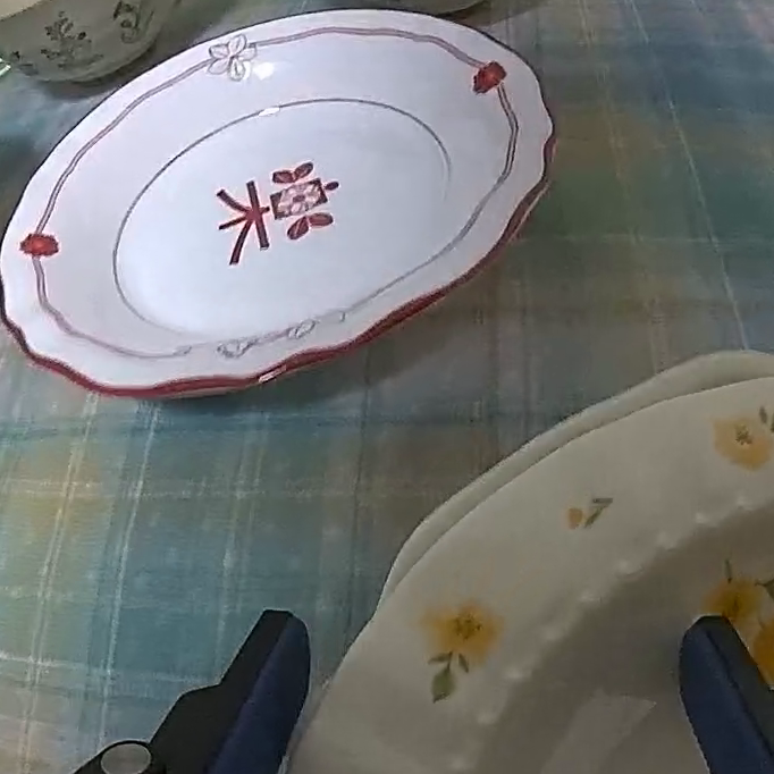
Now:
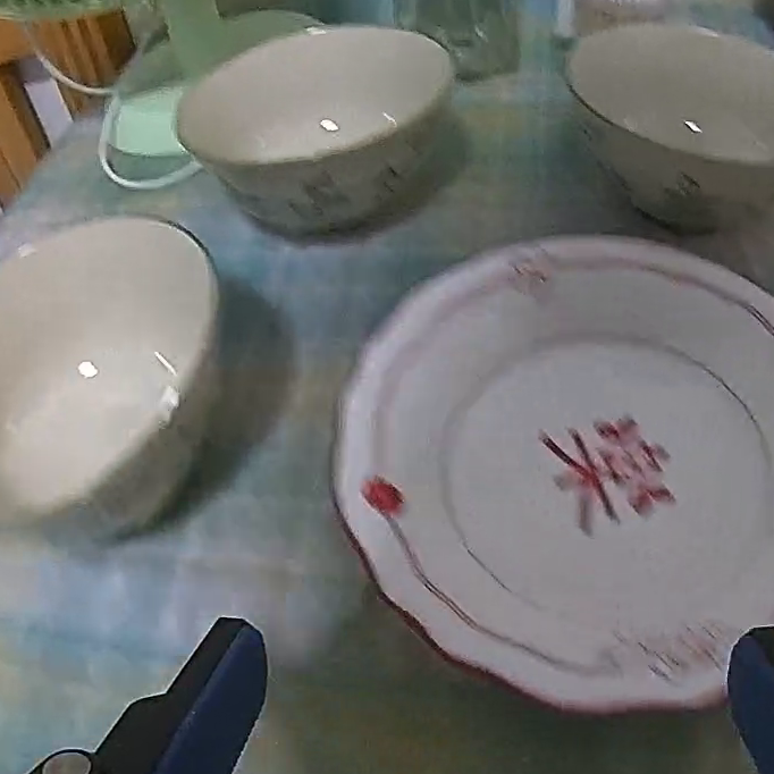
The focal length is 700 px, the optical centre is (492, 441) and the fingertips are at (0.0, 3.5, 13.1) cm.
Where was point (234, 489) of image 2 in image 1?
out of view
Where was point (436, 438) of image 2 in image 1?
[116, 210]
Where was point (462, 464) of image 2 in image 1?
[135, 227]
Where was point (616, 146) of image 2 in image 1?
out of view
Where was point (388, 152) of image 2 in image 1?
out of view
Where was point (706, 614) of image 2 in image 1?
[320, 308]
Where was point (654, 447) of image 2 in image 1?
[325, 182]
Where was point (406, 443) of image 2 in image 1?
[79, 209]
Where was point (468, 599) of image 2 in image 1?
[74, 312]
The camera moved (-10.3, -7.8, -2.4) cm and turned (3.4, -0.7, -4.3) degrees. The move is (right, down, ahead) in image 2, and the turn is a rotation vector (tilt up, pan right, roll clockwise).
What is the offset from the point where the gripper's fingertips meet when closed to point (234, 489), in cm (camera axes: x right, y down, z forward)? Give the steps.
Same point in image 1: out of view, so can't triangulate
Estimated depth ≈ 24.2 cm
Right of the camera ≈ -9.4 cm
Down from the camera ≈ 1.8 cm
Offset = (right, down, depth) − fingertips = (-9.4, 1.8, 24.2) − (0.0, 3.5, 13.1) = (-9.4, -1.7, 11.1) cm
Would closing now pinch that exact spot? no
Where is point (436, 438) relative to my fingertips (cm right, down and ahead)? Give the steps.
Same point in image 1: (116, 210)
Lens distortion: too large to triangulate
Estimated depth ≈ 23.9 cm
Right of the camera = (x − centre x) × depth ÷ focal length = (436 − 492) × 23.9 ÷ 700 = -1.9 cm
Down from the camera = (y − centre y) × depth ÷ focal length = (438 − 441) × 23.9 ÷ 700 = -0.1 cm
Offset = (right, down, depth) − fingertips = (-1.9, -0.1, 23.9) − (0.0, 3.5, 13.1) = (-1.9, -3.6, 10.8) cm
Would closing now pinch that exact spot? no
